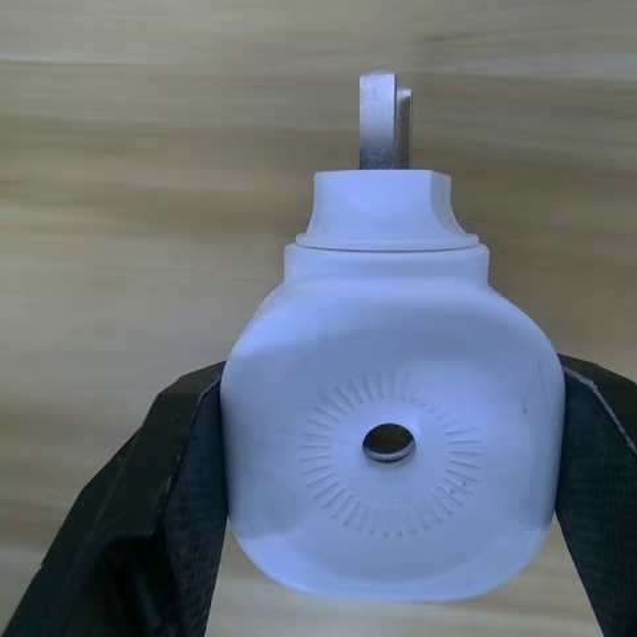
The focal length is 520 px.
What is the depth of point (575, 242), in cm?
11.4
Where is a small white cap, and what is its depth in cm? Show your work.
Position in the image: (378, 211)
Edges: (387, 170), (387, 250)
Apparent size = 250 - 170 = 80 px
Physical size ~ 1.2 cm
Depth = focal length * physical size / apparent size = 520 * 1.2 / 80 = 7.8 cm
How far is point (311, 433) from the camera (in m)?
0.083
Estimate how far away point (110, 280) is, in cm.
12.8
